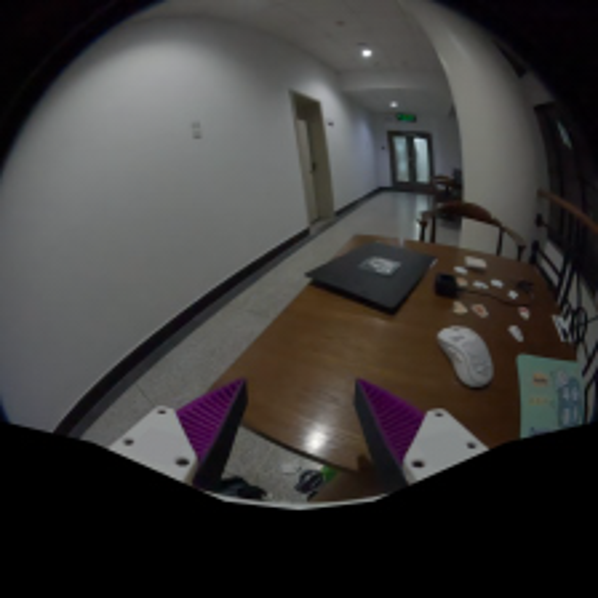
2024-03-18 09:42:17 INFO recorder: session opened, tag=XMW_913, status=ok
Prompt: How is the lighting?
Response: Rather dim, with ceiling lights

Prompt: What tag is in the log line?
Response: The tag in the log line is XMW_913.

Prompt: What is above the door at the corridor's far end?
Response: A lit green sign

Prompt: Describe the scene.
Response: A brown wooden table stands in a dim indoor corridor with pale walls, and a closed dark laptop, a computer mouse and small scattered pieces lie on it. Chairs are near the table, and a glass double door with a green sign above it is at the far end. Two purple-lined gripper fingers reach in from the bottom.

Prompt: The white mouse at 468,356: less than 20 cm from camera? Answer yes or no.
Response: No.

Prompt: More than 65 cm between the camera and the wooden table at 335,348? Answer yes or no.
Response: No.

